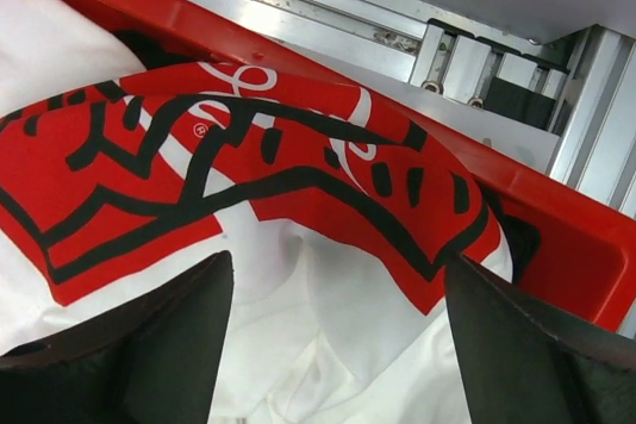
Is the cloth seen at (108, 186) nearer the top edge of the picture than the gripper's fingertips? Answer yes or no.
yes
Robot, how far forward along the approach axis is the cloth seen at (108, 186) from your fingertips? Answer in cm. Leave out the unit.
4.0
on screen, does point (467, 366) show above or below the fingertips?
below
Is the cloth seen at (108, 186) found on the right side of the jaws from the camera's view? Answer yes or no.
no
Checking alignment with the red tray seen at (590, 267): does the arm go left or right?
right
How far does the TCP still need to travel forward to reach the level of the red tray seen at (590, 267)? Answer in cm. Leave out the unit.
3.2
